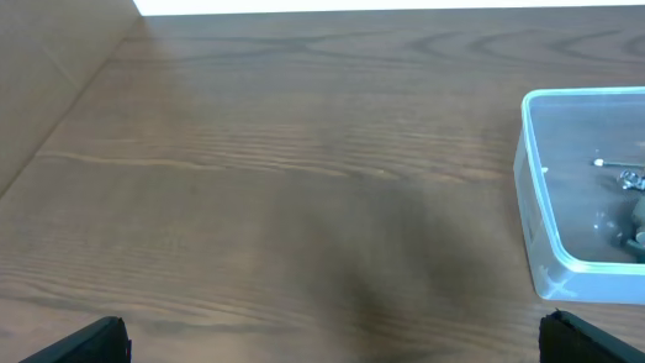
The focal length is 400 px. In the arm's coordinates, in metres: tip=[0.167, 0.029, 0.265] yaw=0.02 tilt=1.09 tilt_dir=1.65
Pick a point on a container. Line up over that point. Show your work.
Container: at (630, 124)
Spot straight below the gripper: below the picture
Gap right in the picture ≈ 0.262 m
Gap up in the picture ≈ 0.265 m
Picture right, in the arm's axes = (cos(yaw), sin(yaw)) = (cos(0.02), sin(0.02)) = (1.000, 0.020)
Picture up, in the arm's axes = (-sin(yaw), cos(yaw)) = (-0.020, 1.000)
Move = gap right · picture right + gap up · picture up = 0.262 · (1.000, 0.020) + 0.265 · (-0.020, 1.000) = (0.257, 0.270) m
Goal = tip + move = (0.167, 0.029) + (0.257, 0.270) = (0.424, 0.299) m
Length of the move = √(0.257² + 0.270²) = 0.373 m
Lined up before the move (within 0.02 m)? 0.373 ≥ 0.02, so no
